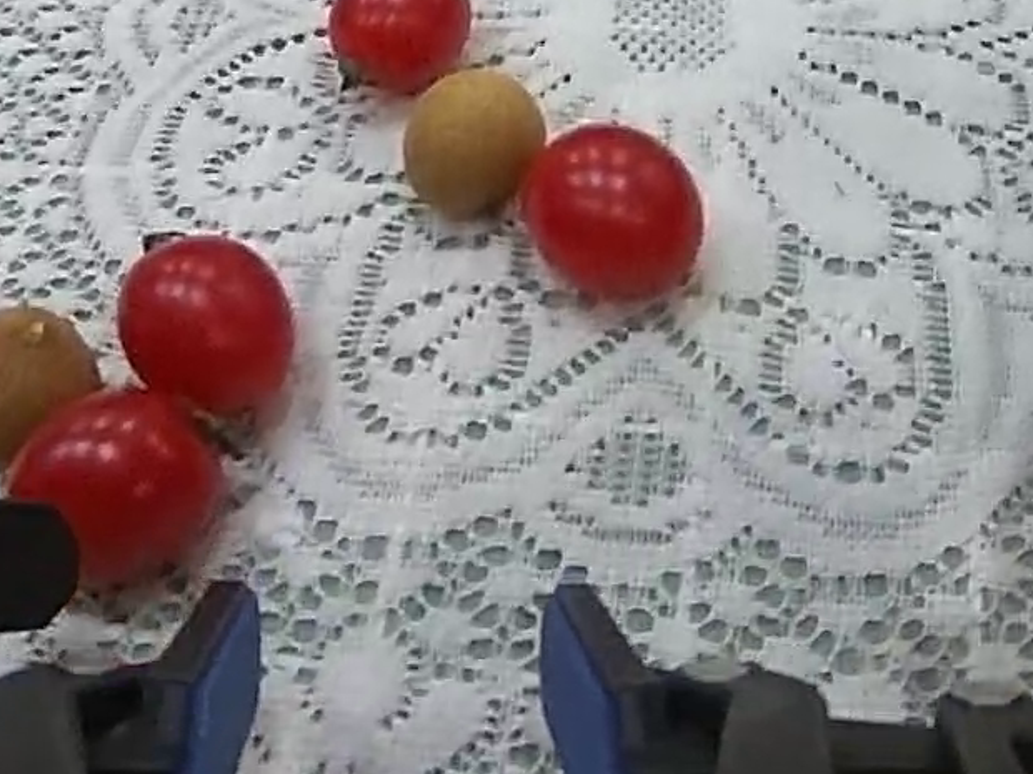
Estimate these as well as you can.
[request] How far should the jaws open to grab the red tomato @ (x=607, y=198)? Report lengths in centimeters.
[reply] Best guess: 2.9 centimeters.
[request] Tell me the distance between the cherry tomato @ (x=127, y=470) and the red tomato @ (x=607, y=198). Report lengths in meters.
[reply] roughly 0.091 meters
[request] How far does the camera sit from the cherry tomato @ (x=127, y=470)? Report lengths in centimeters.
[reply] 18.8 centimeters, roughly.
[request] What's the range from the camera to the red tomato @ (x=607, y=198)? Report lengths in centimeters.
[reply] Approximately 20.9 centimeters.
